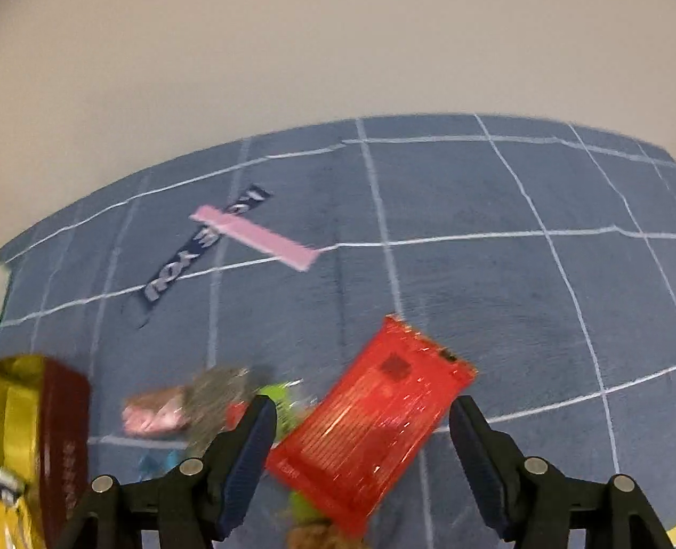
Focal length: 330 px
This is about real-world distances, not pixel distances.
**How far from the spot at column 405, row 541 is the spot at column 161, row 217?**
31.8 cm

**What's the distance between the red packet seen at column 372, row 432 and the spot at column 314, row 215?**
16.2 cm

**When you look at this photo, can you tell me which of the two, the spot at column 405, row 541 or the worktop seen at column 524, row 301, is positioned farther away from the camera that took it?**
the worktop seen at column 524, row 301

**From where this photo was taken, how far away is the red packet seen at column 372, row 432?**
14.2 cm

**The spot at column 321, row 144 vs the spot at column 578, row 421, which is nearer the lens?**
the spot at column 578, row 421

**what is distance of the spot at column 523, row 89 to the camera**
27.3 cm

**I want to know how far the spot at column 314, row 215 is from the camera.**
24.6 cm

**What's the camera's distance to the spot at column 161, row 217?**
27.9 cm

